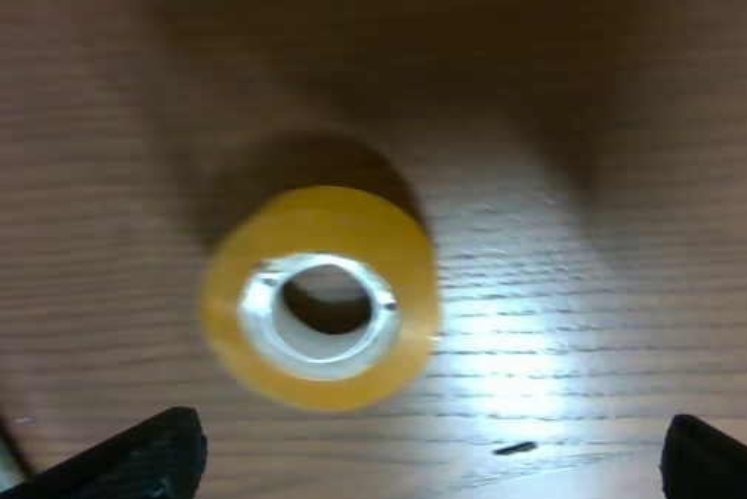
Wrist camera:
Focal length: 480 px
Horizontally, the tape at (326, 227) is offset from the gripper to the left.
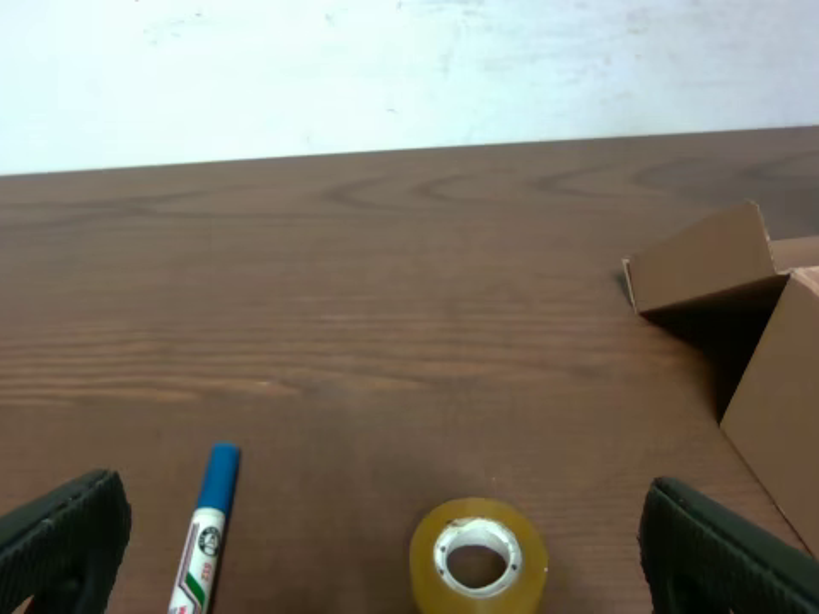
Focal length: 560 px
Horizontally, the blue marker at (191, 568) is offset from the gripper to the left.
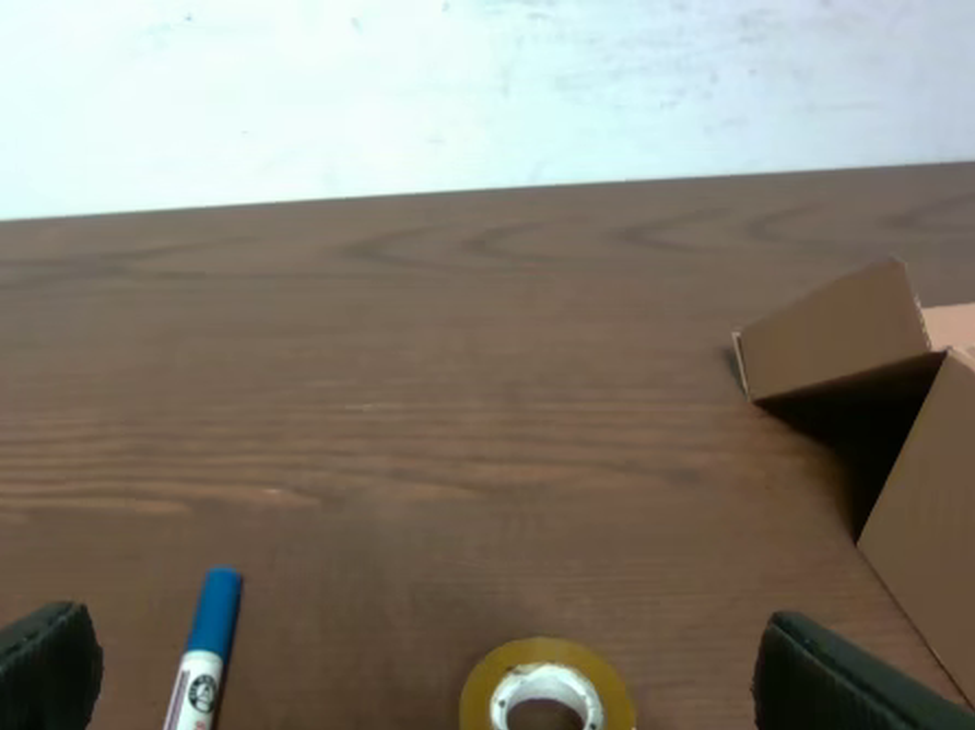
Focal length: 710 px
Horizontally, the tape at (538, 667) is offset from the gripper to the right.
